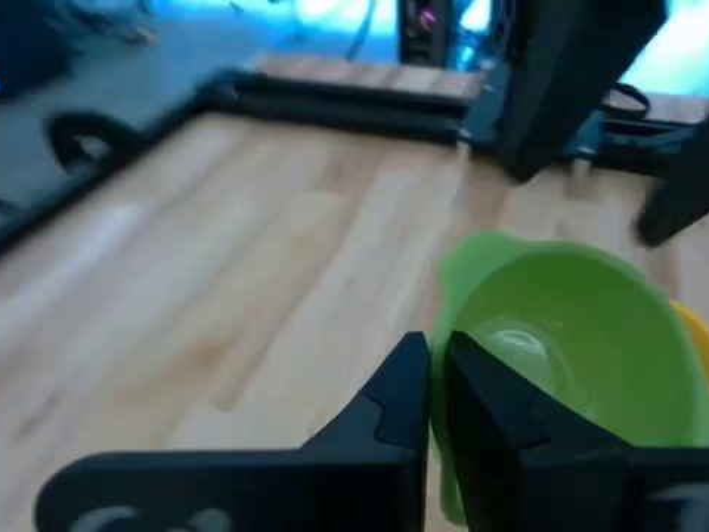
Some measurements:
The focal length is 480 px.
the green measuring cup at (578, 355) depth (from camera) (m): 0.12
range the spot at (282, 441) to the green measuring cup at (578, 355) (m): 0.18
the spot at (61, 455) distance from viewpoint (m): 0.26
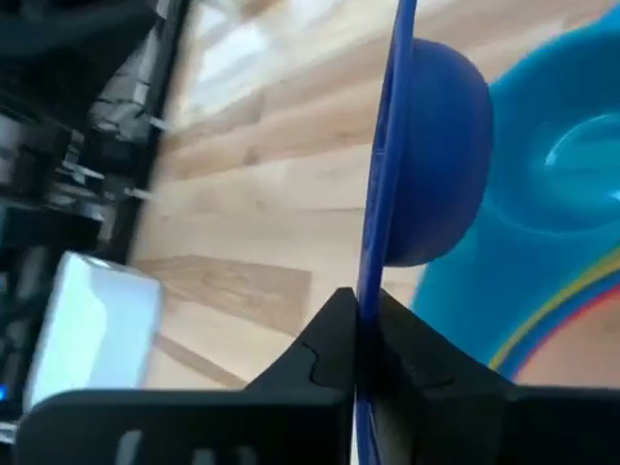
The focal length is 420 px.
the spot at (355, 109) depth (from camera) (m): 0.30
range the spot at (107, 60) to the spot at (266, 359) (m): 0.22
the spot at (107, 60) distance from viewpoint (m): 0.19
